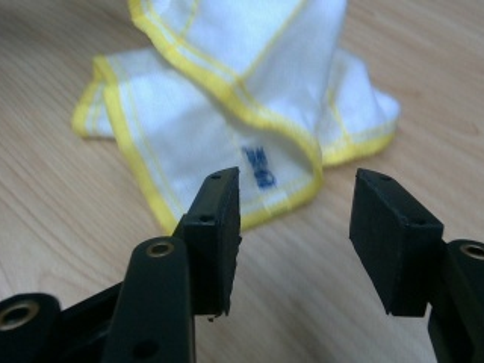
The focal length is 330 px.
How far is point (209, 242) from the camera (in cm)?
7.1
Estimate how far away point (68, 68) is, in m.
0.197
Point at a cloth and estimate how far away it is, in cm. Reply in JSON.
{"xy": [245, 96], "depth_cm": 13.1}
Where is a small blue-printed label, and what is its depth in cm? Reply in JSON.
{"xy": [256, 156], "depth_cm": 14.7}
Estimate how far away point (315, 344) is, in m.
0.127
